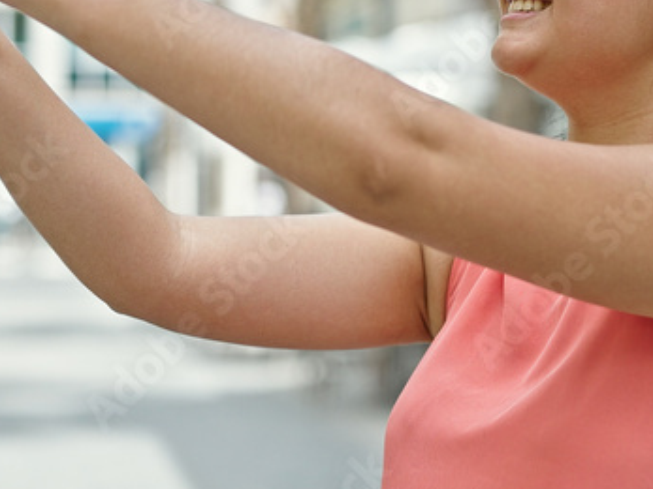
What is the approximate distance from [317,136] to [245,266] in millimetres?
649

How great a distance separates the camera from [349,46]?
20.6m

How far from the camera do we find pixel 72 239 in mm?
1855

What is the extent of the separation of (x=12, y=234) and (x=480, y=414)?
4902 centimetres

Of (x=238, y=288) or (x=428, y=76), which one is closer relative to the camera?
(x=238, y=288)

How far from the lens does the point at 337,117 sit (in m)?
1.35

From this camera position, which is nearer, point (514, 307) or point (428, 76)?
point (514, 307)

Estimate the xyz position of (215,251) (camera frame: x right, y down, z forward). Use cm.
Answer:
(-11, 1, 196)

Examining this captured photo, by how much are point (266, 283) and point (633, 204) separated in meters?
0.60

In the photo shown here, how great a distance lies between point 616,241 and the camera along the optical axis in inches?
58.3

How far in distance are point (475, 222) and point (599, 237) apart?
12cm

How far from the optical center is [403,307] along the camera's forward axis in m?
2.06

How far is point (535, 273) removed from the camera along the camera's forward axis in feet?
4.72

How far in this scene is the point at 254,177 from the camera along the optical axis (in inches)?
1699

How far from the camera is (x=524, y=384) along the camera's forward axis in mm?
1699

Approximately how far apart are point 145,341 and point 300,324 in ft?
63.9

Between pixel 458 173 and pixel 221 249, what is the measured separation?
0.63 m

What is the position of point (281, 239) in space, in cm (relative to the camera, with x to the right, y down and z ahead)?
(-5, 0, 205)

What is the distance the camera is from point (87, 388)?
52.8 feet

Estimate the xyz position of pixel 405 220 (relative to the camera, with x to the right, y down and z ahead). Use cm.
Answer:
(6, -2, 138)
